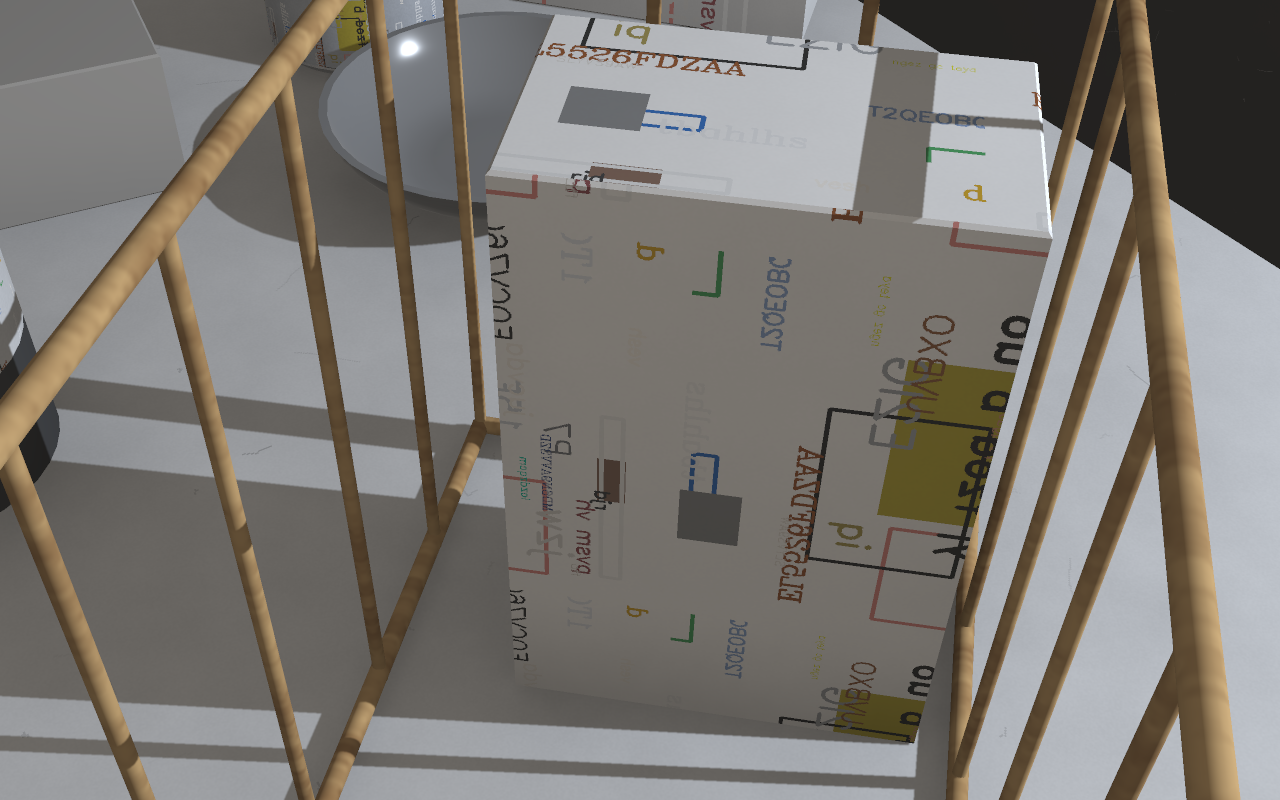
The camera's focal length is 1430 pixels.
[request] Determine the distance from the box at (755, 360) to the point at (1014, 170). A rough figure will do.
[reply] 6 centimetres.
[request] Looking from the camera, how much further away is the point at (105, 490) than the box at (755, 360)? A rough figure will do.
[reply] 13 centimetres.
[request] Tell me the distance between the camera and the point at (812, 147). A rough figure will do.
[reply] 26 centimetres.
[request] How do the point at (1014, 170) and the point at (108, 726) compare, which is closer to the camera?
[reply] The point at (108, 726).
[request] Depth of the point at (753, 444) from the viewer? A rough figure will do.
[reply] 29 centimetres.
[request] Find the depth of the point at (486, 178). A rough figure will do.
[reply] 25 centimetres.
